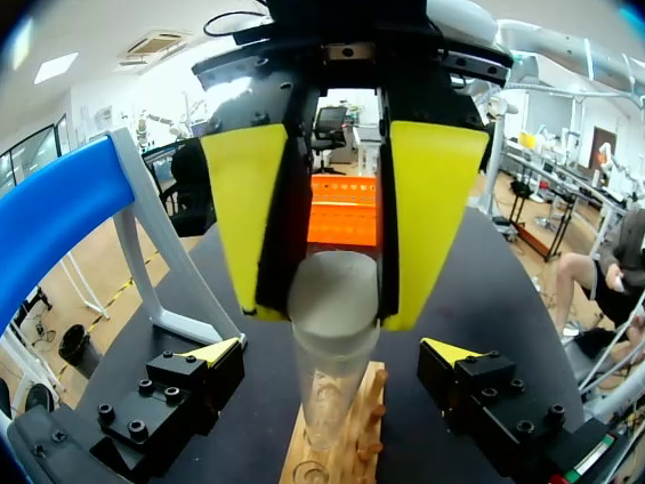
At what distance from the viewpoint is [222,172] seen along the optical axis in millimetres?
81

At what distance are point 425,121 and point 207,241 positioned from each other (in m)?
0.50

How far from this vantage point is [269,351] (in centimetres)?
26.8

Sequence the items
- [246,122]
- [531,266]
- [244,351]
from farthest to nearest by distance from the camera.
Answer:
[531,266], [244,351], [246,122]

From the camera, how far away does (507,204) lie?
8.294 feet

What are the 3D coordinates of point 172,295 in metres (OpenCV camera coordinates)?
(-0.254, 0.087, 0.348)

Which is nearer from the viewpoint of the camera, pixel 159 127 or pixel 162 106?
pixel 159 127

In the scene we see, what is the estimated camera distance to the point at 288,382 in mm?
232

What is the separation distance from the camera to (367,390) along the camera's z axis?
0.21 m

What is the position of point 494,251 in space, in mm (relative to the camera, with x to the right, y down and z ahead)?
(364, 16, 419)

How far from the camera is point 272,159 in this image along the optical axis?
8.1cm

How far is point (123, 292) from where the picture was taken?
1.41 m

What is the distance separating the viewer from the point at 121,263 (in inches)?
68.70

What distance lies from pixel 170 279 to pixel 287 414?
12.70 inches

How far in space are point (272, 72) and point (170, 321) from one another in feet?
1.09

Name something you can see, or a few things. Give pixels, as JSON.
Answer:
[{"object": "test tube", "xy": [335, 309]}]

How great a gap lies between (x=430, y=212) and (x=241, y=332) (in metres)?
0.29

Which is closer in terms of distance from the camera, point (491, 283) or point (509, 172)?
point (491, 283)
